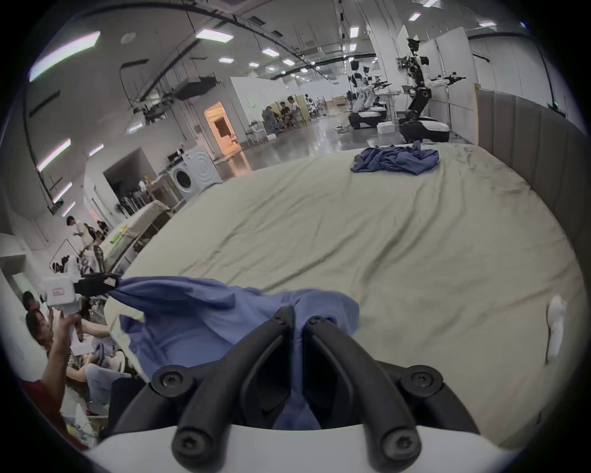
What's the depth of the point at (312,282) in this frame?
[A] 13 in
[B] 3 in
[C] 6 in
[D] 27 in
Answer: [A]
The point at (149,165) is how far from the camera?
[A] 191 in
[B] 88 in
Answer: [A]
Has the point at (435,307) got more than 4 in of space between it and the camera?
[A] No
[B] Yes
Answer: [B]
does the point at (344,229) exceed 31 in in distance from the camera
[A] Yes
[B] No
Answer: [B]
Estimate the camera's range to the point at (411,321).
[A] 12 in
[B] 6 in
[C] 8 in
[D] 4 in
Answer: [C]
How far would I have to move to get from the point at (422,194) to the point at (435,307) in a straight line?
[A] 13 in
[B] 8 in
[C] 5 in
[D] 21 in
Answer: [A]
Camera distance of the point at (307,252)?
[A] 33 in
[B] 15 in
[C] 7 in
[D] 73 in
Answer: [B]
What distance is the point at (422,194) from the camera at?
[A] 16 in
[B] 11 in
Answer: [A]
